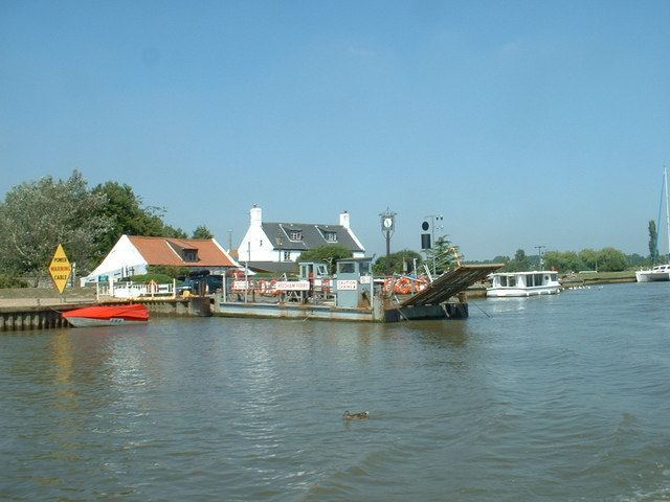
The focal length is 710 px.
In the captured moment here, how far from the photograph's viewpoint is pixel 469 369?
58.2 feet

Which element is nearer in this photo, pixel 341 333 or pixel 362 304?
pixel 341 333

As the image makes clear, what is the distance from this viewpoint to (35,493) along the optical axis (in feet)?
29.0

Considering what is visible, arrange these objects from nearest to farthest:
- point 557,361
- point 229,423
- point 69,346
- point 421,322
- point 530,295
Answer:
point 229,423
point 557,361
point 69,346
point 421,322
point 530,295

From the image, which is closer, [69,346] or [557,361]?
[557,361]

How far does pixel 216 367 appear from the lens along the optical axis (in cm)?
1897

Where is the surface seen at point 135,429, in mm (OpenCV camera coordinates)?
(-3320, 2971, 11891)

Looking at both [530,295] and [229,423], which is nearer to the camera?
[229,423]

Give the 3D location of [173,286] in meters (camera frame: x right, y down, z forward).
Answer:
(-10.46, 2.27, 46.19)

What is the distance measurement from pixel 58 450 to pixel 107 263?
182ft

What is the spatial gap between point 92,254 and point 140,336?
3517cm

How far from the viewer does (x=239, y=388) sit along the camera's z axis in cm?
1552

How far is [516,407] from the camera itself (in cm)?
1298

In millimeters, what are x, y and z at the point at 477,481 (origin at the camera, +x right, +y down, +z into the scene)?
(1775, 2868, 8875)

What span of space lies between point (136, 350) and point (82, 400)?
898 cm

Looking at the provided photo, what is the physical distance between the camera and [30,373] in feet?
60.3

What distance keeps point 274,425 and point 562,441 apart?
4597 millimetres

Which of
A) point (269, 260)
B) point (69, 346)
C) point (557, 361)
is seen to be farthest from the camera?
point (269, 260)

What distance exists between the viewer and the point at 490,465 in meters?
9.49

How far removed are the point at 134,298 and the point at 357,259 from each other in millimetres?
17278

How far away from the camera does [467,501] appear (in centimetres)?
823

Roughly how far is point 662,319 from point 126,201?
55371mm

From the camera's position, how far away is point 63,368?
756 inches
